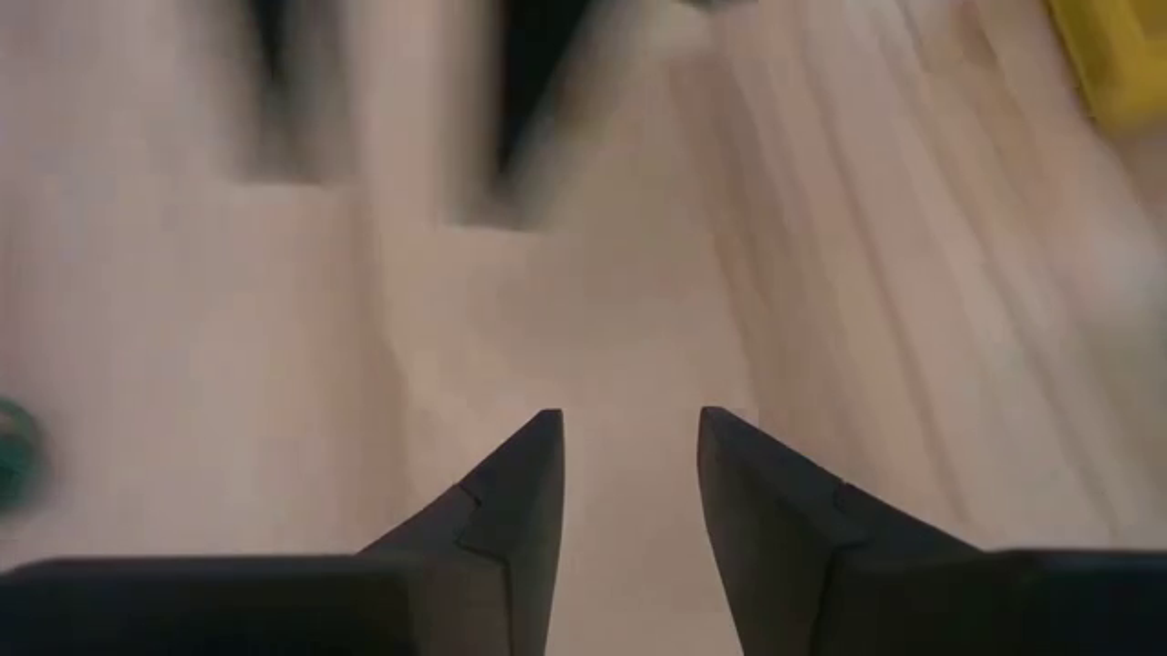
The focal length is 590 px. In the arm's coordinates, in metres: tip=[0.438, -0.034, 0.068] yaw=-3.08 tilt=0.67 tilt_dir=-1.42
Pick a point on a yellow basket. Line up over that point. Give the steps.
Yellow basket: at (1113, 28)
Where the gripper would land: (631, 466)
Offset right in the picture ≈ 0.151 m
Offset up in the picture ≈ 0.129 m
Picture right, in the arm's axes = (cos(yaw), sin(yaw)) = (cos(-3.08), sin(-3.08)) = (-0.998, -0.062)
Picture up, in the arm's axes = (-sin(yaw), cos(yaw)) = (0.062, -0.998)
Move = offset right · picture right + offset up · picture up = 0.151 · (-0.998, -0.062) + 0.129 · (0.062, -0.998) = (-0.143, -0.138) m
New position = tip + move = (0.438, -0.034) + (-0.143, -0.138) = (0.295, -0.172) m
Length of the move = √((-0.143)² + (-0.138)²) = 0.199 m
Lined up before the move (within 0.02 m)? 0.199 ≥ 0.02, so no
